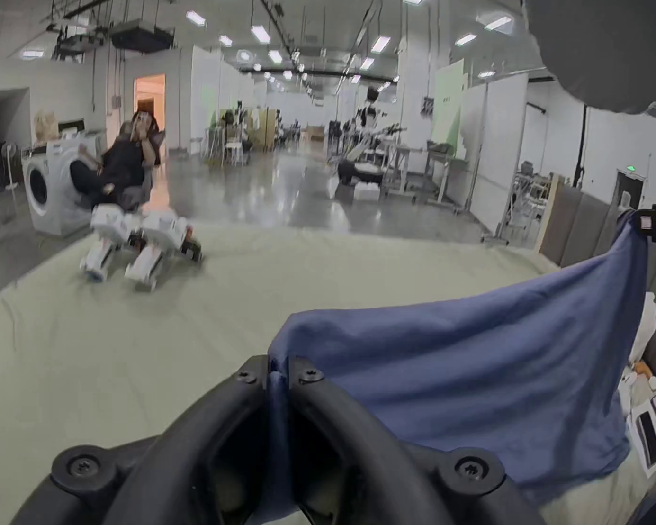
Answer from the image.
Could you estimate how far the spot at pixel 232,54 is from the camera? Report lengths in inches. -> Roughly 208.9 inches.
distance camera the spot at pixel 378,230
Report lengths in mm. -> That's 2511 millimeters.
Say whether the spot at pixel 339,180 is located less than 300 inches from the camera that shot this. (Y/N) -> Y
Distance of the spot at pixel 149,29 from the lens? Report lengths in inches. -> About 137.8 inches from the camera.
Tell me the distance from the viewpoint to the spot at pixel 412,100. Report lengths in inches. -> Estimated at 191.6 inches.
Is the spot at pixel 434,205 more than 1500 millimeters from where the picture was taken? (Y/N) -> Y
